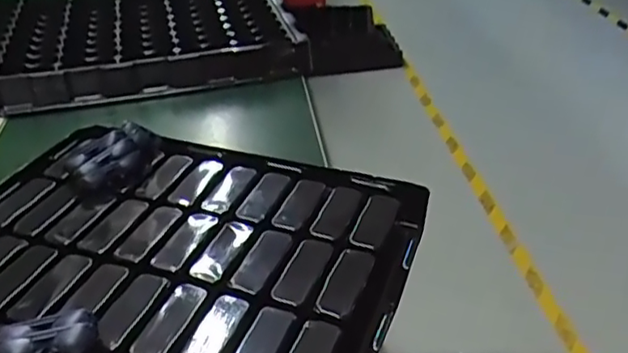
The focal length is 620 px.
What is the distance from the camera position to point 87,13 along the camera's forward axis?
906 millimetres

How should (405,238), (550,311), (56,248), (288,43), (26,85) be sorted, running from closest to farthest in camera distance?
(56,248) < (405,238) < (26,85) < (288,43) < (550,311)

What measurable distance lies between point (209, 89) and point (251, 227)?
0.32m

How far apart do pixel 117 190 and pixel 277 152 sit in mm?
279

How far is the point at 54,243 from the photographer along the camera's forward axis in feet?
1.49

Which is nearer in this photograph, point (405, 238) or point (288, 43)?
point (405, 238)

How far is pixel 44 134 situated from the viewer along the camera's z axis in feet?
2.35

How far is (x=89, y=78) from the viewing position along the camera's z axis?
0.71m

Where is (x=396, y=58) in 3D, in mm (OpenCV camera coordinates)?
(306, -434, 2316)

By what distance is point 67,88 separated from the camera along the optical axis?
0.71 metres

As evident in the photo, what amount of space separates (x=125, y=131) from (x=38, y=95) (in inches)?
9.19

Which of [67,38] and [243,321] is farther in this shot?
[67,38]

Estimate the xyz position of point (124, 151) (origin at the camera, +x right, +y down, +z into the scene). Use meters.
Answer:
(-0.159, -0.021, 0.516)

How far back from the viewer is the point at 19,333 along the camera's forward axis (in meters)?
0.35

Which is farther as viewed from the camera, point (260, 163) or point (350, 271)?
point (260, 163)

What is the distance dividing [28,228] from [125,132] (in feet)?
0.38

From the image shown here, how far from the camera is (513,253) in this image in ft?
5.15

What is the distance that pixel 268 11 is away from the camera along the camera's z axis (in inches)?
34.50

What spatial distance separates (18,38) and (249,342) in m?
0.63

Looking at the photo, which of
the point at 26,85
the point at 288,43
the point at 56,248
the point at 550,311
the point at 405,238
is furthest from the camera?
the point at 550,311

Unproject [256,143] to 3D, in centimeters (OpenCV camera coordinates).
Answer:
(-7.1, -4.1, 77.2)

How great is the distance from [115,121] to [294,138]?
20.6cm

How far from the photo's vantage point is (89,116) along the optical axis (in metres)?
0.71
